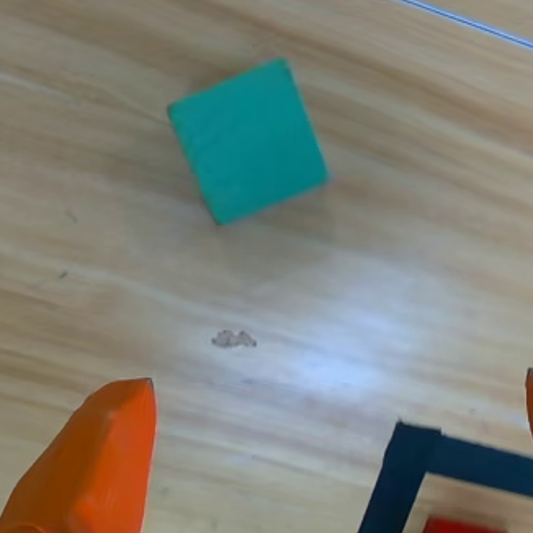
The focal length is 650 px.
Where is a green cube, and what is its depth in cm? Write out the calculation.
Location: (244, 128)
Opposite edges: (225, 83), (276, 201)
Size in the image = √((276 − 225)² + (201 − 83)²) = 129 px
Actual size ≈ 3.9 cm
Distance from the camera = focal length × actual size ÷ size in the image = 650 × 3.9 ÷ 129 = 19.7 cm
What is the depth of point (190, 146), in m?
0.201
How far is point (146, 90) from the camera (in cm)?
23.2
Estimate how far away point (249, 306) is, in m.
0.259
